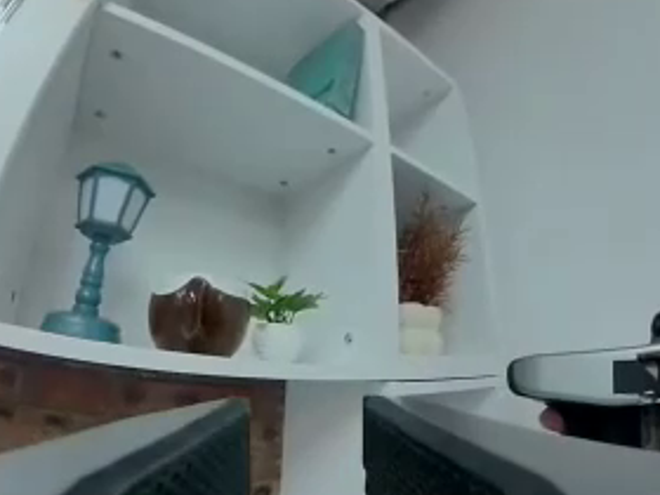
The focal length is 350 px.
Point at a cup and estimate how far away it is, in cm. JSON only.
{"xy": [196, 319], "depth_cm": 29.7}
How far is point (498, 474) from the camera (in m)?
0.06
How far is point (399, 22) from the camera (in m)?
1.40
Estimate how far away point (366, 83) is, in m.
0.56
